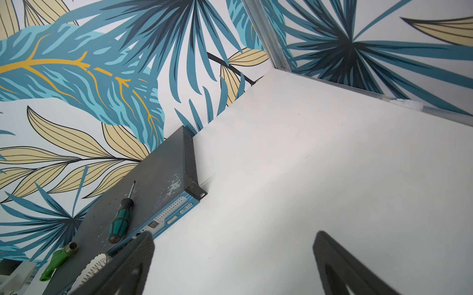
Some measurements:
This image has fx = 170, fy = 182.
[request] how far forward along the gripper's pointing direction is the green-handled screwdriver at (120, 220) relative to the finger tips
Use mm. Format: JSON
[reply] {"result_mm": 170}
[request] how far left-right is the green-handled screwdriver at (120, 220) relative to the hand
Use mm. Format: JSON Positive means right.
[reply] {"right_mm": -226}
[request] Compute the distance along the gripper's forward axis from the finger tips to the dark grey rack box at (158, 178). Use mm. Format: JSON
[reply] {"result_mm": 260}
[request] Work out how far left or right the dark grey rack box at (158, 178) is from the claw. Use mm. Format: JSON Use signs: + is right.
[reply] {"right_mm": -180}
